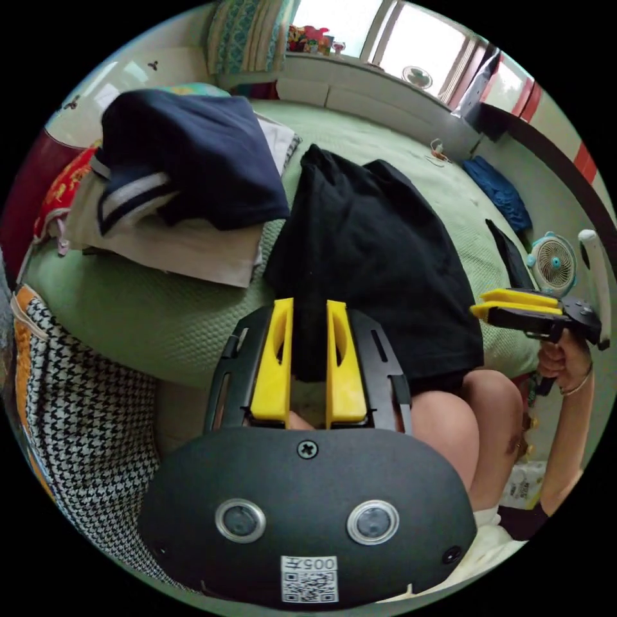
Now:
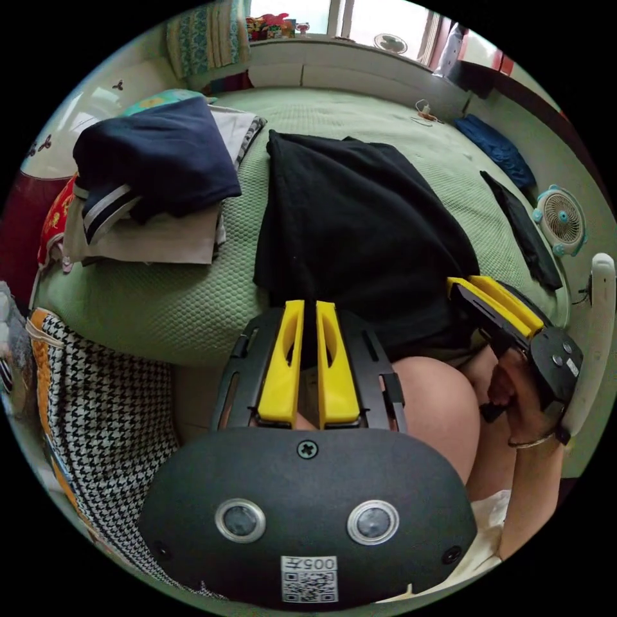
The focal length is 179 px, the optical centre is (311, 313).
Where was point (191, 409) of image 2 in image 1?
[175, 422]
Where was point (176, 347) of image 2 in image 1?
[193, 372]
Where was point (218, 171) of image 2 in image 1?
[271, 187]
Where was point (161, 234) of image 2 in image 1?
[194, 244]
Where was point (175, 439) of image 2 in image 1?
[155, 451]
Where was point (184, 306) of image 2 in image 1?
[211, 330]
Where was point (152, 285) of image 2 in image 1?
[170, 298]
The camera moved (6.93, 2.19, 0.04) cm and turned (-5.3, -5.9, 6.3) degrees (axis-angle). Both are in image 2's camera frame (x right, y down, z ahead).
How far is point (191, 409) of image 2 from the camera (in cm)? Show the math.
In image 1: (175, 422)
Lens distortion: too large to triangulate
Estimated depth ~ 56.1 cm
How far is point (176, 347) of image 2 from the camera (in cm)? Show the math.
In image 1: (193, 372)
Lens distortion: too large to triangulate
Estimated depth ~ 20.2 cm
